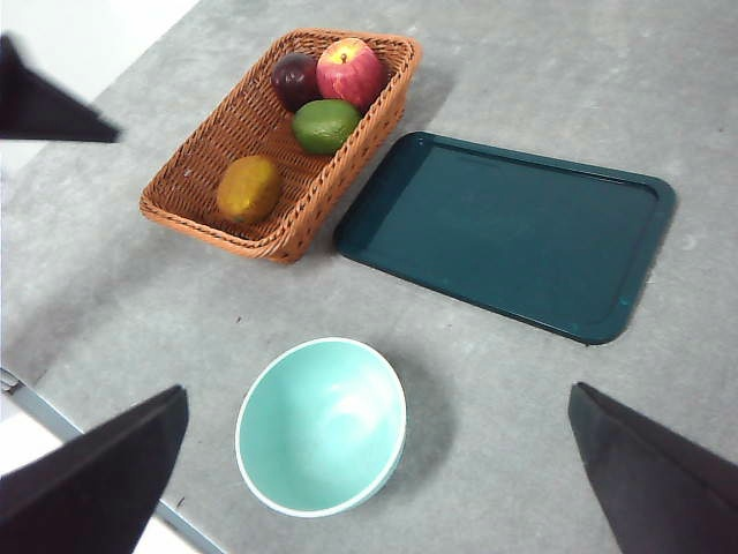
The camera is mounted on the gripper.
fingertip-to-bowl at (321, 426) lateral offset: Left by 4.4 centimetres.
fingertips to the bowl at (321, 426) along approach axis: 22.6 centimetres.
